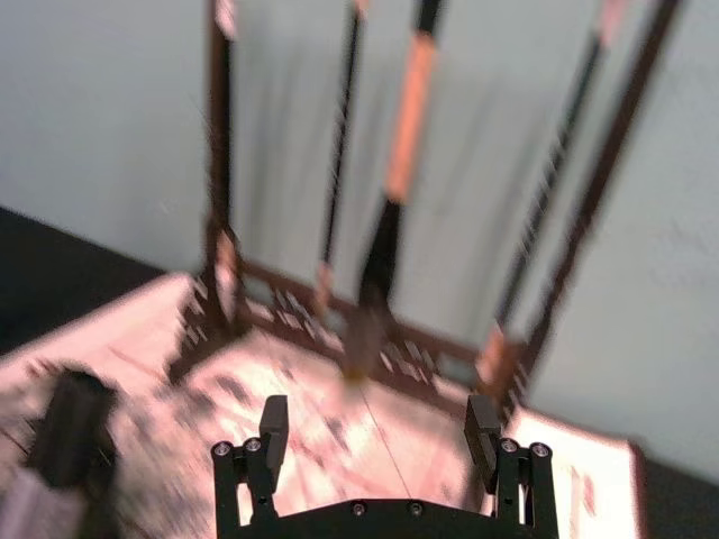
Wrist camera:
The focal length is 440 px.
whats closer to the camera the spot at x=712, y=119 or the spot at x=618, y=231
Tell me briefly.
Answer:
Going with the spot at x=712, y=119.
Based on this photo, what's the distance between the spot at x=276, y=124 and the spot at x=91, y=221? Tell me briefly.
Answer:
Close to 35.7 cm.
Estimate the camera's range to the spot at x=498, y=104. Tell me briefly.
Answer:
Roughly 37.1 cm from the viewpoint.
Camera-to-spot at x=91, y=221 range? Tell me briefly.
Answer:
Roughly 64.5 cm from the viewpoint.
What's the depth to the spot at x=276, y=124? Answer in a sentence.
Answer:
The spot at x=276, y=124 sits about 47.9 cm away.
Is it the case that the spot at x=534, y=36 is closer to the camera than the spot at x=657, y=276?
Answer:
Yes
